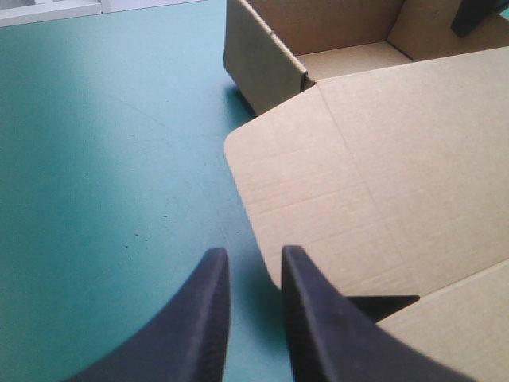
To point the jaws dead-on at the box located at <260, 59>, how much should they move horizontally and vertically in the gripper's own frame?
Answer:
Go 1.0 cm right and 3.8 cm up.
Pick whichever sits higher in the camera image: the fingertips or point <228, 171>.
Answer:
In the camera image, point <228, 171> appears higher than the fingertips.
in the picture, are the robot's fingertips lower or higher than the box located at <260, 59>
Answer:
In the picture, the robot's fingertips appear lower than the box located at <260, 59>.
